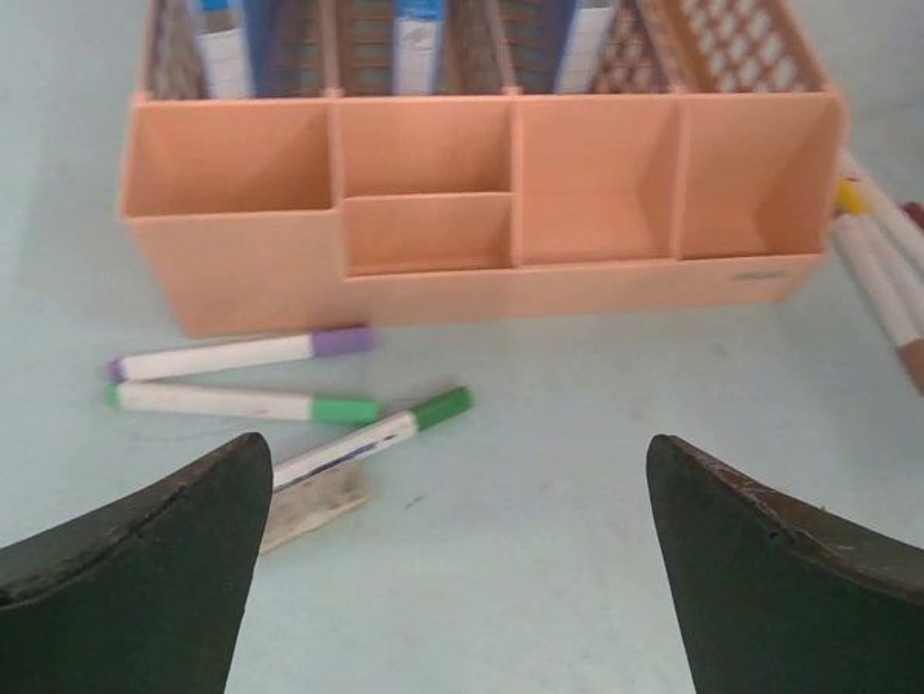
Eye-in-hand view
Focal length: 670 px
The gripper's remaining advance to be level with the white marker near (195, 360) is 0.12 m.
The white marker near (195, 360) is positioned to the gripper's left.
